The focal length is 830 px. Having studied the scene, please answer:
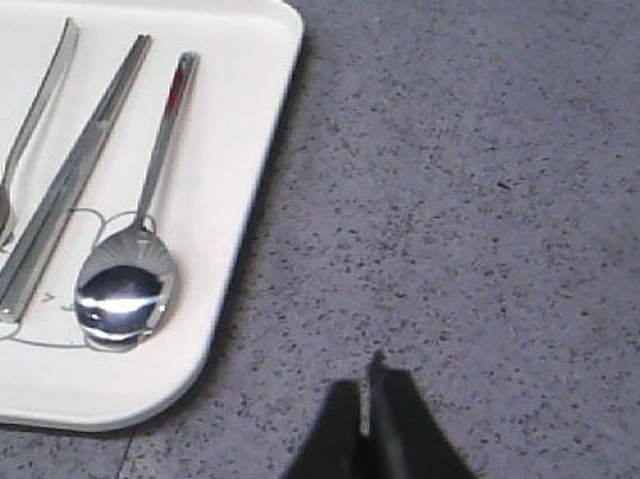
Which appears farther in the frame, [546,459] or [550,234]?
[550,234]

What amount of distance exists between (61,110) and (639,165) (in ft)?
0.902

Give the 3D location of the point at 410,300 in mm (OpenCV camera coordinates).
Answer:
(35, 24, 322)

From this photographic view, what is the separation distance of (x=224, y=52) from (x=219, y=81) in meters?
0.024

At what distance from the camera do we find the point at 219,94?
412 mm

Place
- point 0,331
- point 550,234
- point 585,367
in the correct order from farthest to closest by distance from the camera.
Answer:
point 550,234, point 0,331, point 585,367

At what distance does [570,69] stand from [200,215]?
205mm

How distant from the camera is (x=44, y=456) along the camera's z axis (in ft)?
0.936

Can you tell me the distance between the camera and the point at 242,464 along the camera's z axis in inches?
10.99

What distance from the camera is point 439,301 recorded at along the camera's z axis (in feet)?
1.052

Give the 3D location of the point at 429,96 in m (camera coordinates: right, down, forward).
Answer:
(0.054, -0.071, 0.408)

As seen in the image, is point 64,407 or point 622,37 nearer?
point 64,407

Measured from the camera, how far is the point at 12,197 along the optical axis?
37.0cm

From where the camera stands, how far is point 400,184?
366 millimetres

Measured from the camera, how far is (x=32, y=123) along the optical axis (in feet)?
1.279

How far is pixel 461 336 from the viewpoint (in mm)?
309

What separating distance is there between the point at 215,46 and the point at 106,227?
0.134 meters

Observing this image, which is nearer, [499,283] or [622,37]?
[499,283]

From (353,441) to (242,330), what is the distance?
0.738 ft

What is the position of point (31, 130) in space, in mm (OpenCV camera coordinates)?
(-132, -50, 387)

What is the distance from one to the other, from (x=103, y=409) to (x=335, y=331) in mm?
86

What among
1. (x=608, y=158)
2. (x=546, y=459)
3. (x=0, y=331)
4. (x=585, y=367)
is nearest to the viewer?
(x=546, y=459)

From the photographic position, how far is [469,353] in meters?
0.304
